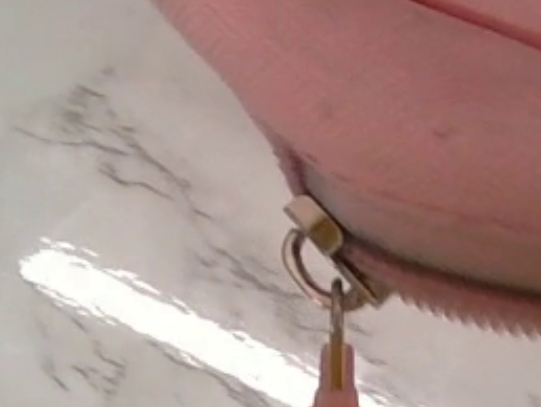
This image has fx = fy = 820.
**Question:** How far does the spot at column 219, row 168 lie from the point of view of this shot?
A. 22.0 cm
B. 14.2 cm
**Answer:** B

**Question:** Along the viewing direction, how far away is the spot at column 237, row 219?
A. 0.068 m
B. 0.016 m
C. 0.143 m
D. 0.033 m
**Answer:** C

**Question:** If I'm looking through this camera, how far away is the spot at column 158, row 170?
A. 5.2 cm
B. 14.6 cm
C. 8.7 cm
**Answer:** B

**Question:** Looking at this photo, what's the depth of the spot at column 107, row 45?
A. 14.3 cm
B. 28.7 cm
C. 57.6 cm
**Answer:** A

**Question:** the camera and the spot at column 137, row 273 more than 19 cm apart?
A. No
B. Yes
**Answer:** A

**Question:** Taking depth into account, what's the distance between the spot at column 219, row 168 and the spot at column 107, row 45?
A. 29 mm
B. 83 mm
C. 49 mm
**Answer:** A

